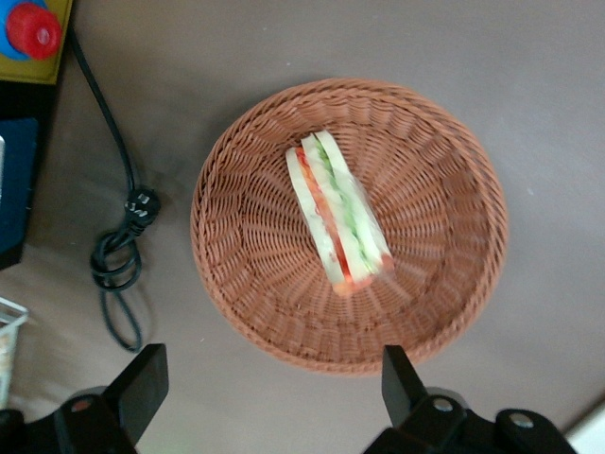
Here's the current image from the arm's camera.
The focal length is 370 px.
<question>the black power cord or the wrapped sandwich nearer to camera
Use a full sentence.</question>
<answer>Weighing the black power cord against the wrapped sandwich for camera distance, the nearer is the wrapped sandwich.</answer>
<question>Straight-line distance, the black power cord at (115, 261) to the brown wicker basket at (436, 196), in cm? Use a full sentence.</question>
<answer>The brown wicker basket at (436, 196) lies at a distance from the black power cord at (115, 261) of about 37.5 cm.</answer>
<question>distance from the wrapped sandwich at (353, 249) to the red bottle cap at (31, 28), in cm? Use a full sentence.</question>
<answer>The distance of the wrapped sandwich at (353, 249) from the red bottle cap at (31, 28) is about 31.9 cm.</answer>
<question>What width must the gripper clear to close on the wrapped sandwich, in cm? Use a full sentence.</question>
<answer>The estimated width of the wrapped sandwich is 5.0 cm.</answer>
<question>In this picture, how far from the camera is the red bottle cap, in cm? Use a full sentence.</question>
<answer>From where the picture was taken, the red bottle cap is about 30.2 cm away.</answer>
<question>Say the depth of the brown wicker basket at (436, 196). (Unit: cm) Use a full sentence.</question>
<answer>As far as I can tell, the brown wicker basket at (436, 196) is 35.5 cm from the camera.</answer>
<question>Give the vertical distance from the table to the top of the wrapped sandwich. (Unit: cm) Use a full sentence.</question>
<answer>The top of the wrapped sandwich is 13.0 cm above the table.</answer>
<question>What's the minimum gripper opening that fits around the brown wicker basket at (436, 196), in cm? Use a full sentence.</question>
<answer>For the brown wicker basket at (436, 196), the width is 29.0 cm.</answer>
